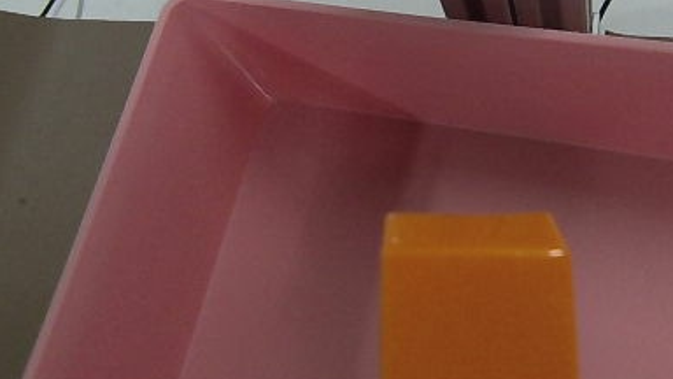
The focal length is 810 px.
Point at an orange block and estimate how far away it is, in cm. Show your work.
Position in the image: (479, 355)
Edge pixels: (381, 372), (577, 372)
Apparent size = 577 - 381 = 196 px
Actual size ≈ 2.9 cm
Depth = focal length · actual size / apparent size = 810 · 2.9 / 196 = 12.0 cm
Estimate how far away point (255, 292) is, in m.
0.398
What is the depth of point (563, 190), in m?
0.383
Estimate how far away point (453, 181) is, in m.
0.397
